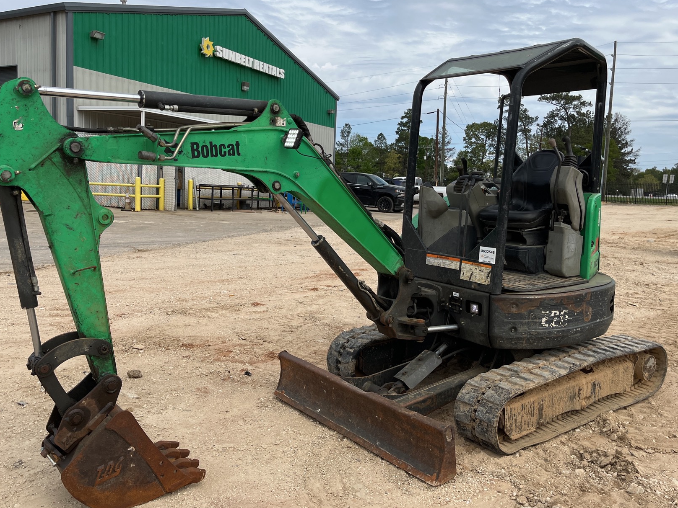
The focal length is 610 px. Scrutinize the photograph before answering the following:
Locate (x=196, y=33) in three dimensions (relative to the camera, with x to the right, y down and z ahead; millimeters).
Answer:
(-5934, -9204, 25307)

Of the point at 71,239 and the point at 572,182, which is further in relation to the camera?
the point at 572,182

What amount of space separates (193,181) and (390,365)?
20982 millimetres

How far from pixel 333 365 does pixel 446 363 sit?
1036 millimetres

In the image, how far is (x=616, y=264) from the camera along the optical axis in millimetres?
13694

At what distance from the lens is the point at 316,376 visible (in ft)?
16.1

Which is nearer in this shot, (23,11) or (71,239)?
(71,239)

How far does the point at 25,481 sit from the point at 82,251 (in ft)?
5.14

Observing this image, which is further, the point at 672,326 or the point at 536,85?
the point at 672,326

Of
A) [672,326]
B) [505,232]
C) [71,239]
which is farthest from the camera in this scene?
[672,326]

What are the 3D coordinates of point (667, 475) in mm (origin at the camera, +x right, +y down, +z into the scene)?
(2241, 1518, 4216)

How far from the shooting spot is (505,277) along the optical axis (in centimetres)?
498

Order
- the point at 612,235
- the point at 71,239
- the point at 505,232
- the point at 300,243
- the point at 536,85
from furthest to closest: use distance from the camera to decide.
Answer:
the point at 612,235, the point at 300,243, the point at 536,85, the point at 505,232, the point at 71,239

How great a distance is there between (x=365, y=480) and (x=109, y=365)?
5.86 feet

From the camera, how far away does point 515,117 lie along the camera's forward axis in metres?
4.55

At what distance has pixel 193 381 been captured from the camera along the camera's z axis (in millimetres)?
5622

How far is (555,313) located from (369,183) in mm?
23284

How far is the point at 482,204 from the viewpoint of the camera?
513 cm

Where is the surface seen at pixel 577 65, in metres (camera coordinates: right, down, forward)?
(2.14, -1.70, 5.51)

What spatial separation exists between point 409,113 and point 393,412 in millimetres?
2808

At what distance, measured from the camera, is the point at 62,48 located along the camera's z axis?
2106 centimetres

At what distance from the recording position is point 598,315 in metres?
5.20

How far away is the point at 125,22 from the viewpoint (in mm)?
22654
